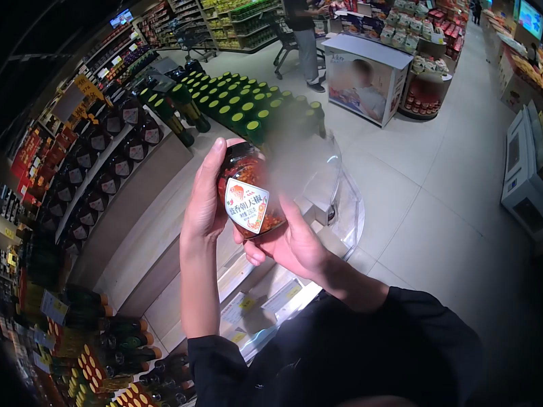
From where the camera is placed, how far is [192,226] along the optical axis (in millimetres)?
236

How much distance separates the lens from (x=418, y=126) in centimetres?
201.1

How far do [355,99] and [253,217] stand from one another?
2.246 meters

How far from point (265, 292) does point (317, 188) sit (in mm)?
439

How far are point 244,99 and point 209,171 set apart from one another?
0.618m

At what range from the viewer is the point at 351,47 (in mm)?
1427

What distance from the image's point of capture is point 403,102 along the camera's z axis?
1.906 m

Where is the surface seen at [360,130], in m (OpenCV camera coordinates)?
(1.014, -0.837, 2.143)

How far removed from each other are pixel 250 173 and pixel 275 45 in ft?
14.401

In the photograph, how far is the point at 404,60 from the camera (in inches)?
50.17

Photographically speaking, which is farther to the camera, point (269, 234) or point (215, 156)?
point (269, 234)

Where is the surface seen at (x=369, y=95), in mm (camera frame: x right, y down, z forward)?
(966, -1083, 1719)

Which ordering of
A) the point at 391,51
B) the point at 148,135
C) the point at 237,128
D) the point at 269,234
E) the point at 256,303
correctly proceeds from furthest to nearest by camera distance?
the point at 391,51
the point at 256,303
the point at 237,128
the point at 148,135
the point at 269,234

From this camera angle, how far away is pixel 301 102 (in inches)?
31.19

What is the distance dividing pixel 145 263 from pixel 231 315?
36.5 centimetres

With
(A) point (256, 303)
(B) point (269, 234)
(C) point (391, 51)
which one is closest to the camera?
(B) point (269, 234)

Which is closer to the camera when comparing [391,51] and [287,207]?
[287,207]

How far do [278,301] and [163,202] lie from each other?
1.721 ft

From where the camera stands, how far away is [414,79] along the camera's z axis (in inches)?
59.57

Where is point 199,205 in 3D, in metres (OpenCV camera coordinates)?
(-0.081, 0.002, 0.224)

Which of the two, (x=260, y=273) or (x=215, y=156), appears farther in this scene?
(x=260, y=273)

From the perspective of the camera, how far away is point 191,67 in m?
1.059

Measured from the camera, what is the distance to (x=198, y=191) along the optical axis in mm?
220
